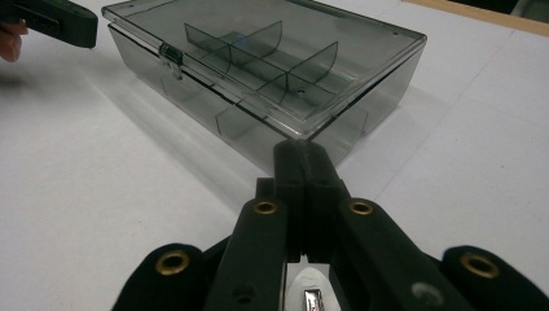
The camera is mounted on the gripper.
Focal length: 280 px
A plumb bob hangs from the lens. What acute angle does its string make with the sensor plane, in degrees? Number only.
48
